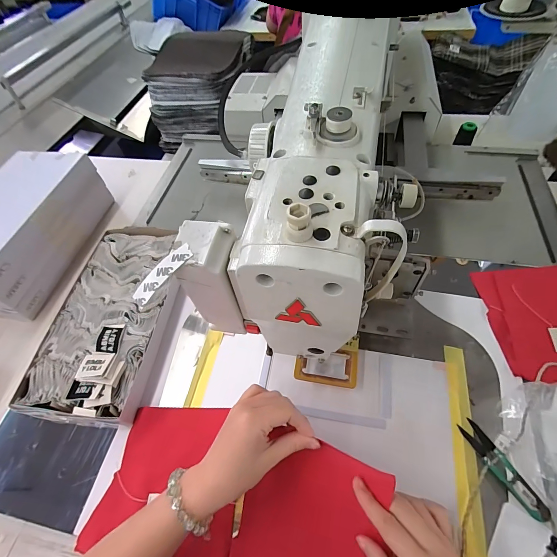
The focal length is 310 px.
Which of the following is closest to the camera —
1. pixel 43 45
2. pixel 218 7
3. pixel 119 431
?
pixel 119 431

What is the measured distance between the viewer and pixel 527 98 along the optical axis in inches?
28.79

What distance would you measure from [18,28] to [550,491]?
249.8 centimetres

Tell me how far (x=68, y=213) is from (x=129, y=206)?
0.148m

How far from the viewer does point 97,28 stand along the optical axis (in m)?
1.459

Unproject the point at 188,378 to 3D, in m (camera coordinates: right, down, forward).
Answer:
(-0.127, 0.141, 0.437)

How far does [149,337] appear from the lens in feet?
1.438

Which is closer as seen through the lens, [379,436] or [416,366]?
[379,436]

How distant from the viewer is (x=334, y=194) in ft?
0.816

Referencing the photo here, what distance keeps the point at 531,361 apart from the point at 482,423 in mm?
109

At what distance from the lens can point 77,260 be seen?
2.033 feet

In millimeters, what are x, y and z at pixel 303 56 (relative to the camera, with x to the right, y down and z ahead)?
(33, -300, 418)

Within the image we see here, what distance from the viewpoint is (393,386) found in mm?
409

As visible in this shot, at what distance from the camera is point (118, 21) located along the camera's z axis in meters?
1.507

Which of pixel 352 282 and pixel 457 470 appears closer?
pixel 352 282

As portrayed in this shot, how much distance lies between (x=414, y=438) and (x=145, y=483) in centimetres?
32.8

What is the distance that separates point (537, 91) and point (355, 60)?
2.037 ft

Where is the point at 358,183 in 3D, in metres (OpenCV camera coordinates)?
(0.067, -0.079, 0.257)

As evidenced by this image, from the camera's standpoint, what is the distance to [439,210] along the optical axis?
0.561 metres

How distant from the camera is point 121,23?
1.513m

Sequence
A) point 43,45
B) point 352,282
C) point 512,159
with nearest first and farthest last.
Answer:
point 352,282 → point 512,159 → point 43,45

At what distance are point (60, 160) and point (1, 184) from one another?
10.9cm
